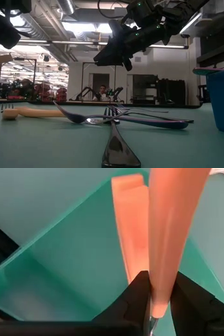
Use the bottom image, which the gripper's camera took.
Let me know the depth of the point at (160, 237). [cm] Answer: 6.3 centimetres
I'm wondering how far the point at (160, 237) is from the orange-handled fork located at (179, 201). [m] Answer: 0.013 metres
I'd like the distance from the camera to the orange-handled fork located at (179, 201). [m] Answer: 0.055 metres
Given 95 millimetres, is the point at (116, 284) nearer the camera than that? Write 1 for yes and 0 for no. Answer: 0
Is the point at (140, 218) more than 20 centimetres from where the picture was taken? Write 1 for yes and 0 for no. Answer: 0
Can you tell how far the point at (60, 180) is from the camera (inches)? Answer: 7.0 inches
